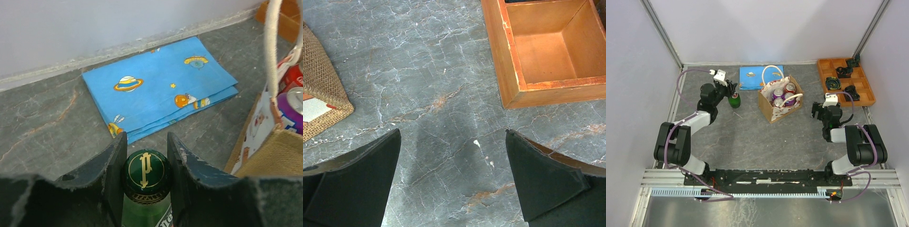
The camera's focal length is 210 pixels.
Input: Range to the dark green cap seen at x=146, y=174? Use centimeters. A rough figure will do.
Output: Roughly 10 centimetres
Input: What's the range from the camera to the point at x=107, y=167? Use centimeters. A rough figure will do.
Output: Roughly 9 centimetres
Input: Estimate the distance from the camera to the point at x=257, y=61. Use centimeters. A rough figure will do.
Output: Roughly 48 centimetres
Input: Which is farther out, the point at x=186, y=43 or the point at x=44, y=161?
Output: The point at x=186, y=43
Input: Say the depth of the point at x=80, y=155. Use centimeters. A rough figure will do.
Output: Roughly 33 centimetres
